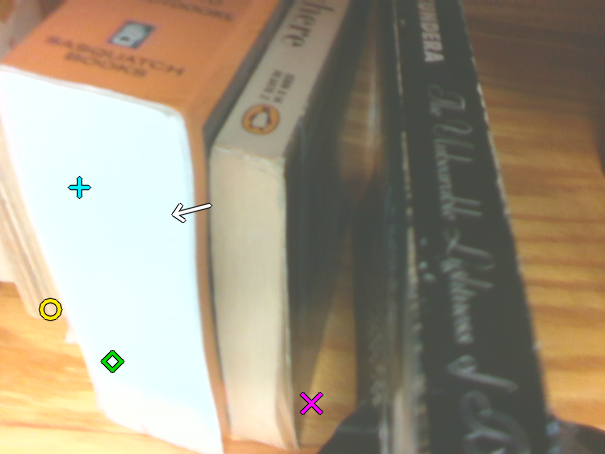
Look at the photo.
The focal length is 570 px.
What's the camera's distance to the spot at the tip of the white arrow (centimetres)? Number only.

12.4

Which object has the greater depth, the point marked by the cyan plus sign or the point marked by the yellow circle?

point marked by the yellow circle

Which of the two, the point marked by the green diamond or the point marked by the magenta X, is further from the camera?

point marked by the magenta X

